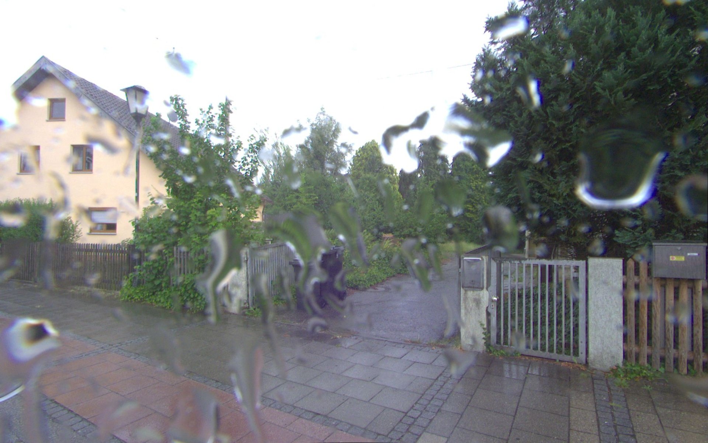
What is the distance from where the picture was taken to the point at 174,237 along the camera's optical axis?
23.6 ft

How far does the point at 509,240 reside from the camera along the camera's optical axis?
28691 mm

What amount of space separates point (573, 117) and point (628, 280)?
5.46ft

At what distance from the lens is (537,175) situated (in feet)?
13.3

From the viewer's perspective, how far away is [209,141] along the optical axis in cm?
770

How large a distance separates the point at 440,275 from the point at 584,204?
21.4 ft

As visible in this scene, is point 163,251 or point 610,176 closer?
point 610,176

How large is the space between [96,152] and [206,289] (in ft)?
43.8

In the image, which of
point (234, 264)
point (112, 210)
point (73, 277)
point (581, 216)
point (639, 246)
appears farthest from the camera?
point (112, 210)

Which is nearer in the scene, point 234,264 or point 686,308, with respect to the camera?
point 686,308

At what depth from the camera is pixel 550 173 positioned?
4103 mm

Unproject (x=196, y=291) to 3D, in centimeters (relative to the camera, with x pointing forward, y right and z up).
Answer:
(656, -286, -110)

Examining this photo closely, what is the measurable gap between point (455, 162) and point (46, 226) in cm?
3640

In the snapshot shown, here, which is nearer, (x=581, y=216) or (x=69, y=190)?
(x=581, y=216)

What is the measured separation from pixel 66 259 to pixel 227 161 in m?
5.31

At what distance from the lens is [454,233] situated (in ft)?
125

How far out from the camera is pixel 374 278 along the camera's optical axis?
29.7ft

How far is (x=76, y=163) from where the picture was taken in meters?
16.1

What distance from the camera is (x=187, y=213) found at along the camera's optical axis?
706 cm

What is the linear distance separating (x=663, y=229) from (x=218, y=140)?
23.1 feet

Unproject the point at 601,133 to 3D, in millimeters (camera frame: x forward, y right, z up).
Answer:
(3508, 2398, 879)

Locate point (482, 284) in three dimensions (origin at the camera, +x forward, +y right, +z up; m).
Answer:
(4.15, 1.47, -0.62)

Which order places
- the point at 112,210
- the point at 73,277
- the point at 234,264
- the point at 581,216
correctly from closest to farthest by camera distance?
the point at 581,216 → the point at 234,264 → the point at 73,277 → the point at 112,210
